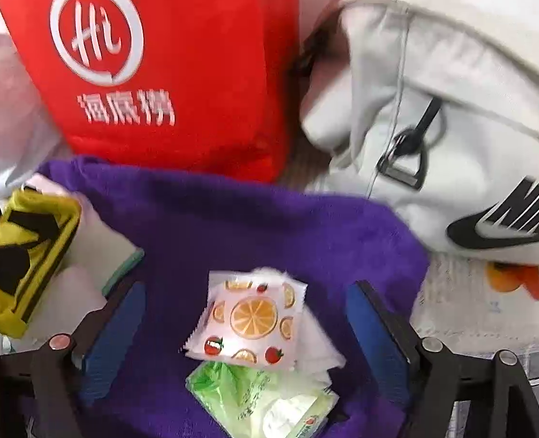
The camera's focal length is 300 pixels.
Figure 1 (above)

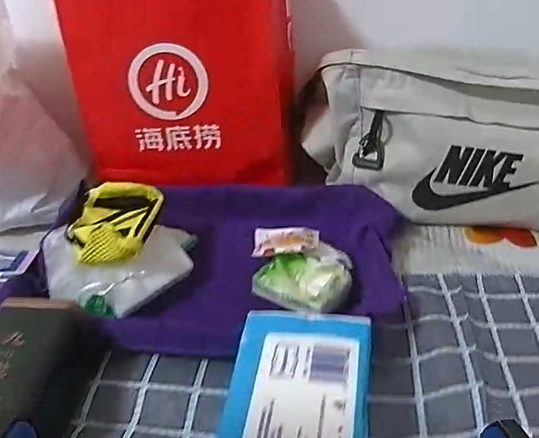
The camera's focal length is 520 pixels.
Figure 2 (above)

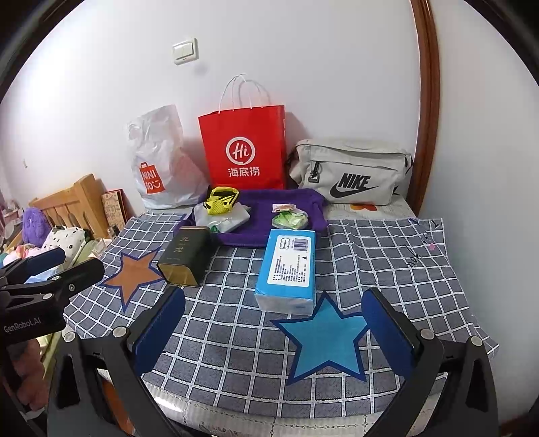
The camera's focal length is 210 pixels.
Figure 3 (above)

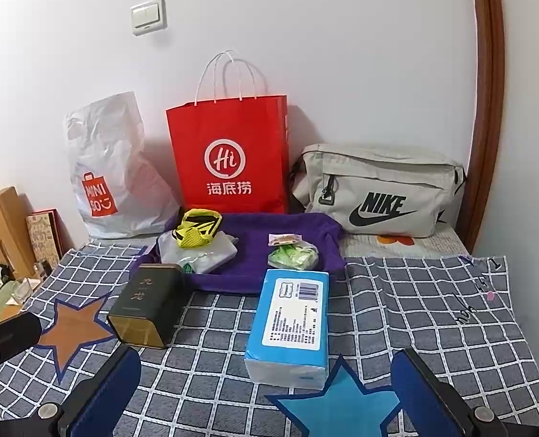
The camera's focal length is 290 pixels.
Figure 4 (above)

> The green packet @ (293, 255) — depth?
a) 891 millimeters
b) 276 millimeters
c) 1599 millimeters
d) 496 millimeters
d)
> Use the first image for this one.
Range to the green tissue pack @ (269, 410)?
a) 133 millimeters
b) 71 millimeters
a)
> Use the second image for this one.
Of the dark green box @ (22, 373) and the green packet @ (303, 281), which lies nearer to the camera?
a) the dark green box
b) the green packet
a)
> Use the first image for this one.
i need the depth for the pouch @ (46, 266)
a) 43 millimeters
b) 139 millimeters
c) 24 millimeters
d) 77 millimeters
b)
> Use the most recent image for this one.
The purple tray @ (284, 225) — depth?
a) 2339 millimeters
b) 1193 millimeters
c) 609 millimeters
c)
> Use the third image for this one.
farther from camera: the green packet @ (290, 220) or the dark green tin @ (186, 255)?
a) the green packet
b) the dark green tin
a)
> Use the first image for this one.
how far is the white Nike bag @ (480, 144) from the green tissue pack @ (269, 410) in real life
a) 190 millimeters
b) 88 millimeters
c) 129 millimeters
a)
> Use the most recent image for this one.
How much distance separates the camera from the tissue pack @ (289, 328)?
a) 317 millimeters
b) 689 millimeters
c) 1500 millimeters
a)
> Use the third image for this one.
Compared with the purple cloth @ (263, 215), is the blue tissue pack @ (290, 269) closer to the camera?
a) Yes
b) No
a)
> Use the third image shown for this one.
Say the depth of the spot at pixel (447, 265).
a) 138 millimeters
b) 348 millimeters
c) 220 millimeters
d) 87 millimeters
b)
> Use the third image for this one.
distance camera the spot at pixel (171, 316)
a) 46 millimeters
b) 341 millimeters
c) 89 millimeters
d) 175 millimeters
c)
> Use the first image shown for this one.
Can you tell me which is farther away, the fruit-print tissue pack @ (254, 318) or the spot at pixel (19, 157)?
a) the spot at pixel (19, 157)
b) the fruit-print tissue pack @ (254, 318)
a)
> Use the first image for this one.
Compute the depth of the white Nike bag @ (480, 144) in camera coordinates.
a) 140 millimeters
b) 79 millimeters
a)
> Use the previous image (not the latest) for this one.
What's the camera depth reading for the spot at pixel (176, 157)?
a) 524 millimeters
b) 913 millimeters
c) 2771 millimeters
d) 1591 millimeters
a)
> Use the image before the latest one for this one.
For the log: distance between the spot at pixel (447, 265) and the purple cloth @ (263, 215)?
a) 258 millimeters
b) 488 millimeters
b)
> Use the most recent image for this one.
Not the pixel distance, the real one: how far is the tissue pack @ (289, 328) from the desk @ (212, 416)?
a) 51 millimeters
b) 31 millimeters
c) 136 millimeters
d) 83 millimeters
c)
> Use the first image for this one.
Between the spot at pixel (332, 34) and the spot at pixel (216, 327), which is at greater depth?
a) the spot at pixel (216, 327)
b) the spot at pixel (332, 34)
b)
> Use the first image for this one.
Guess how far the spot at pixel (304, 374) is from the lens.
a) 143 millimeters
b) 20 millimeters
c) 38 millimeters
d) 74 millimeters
a)
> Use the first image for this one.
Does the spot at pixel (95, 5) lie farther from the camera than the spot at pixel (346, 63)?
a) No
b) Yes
a)
